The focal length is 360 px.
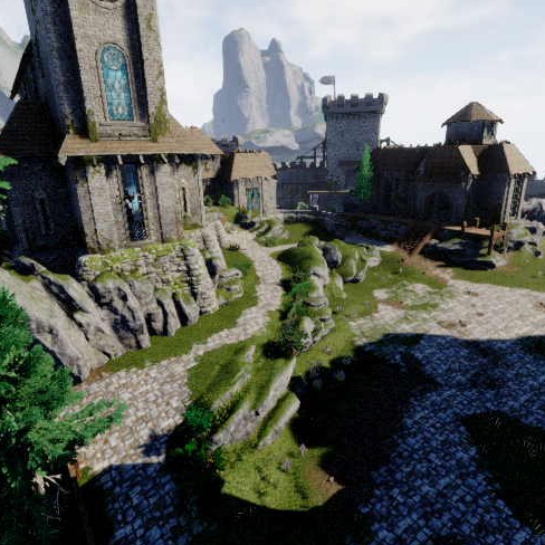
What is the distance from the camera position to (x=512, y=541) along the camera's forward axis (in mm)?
12596

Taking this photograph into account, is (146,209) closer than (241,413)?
No

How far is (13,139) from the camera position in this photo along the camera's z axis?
20087 mm

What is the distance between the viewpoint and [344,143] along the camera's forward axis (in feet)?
224

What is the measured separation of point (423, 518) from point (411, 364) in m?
10.3

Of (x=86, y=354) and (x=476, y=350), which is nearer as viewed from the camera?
(x=86, y=354)

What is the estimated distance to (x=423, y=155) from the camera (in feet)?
156

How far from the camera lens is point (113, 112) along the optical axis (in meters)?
20.1

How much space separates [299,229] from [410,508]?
40156 millimetres

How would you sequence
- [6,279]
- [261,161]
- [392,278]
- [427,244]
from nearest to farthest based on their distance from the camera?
[6,279] < [392,278] < [427,244] < [261,161]

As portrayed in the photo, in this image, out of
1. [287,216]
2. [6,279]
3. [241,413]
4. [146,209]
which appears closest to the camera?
[241,413]

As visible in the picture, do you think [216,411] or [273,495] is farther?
[216,411]

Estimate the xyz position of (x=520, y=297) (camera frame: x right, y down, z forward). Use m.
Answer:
(21.94, 2.20, 31.48)

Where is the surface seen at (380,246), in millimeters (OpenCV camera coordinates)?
(12813, -3138, 42272)

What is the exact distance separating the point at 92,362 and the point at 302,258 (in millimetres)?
19538

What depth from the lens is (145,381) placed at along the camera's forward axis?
60.2ft

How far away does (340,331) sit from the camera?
25896 mm

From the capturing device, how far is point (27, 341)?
1150 cm

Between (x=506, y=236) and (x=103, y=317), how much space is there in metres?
41.1

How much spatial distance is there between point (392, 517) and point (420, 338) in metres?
13.8

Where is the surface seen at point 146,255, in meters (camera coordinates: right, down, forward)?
(-7.94, -1.11, 22.65)

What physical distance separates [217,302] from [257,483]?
13.3m

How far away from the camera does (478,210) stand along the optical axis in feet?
140
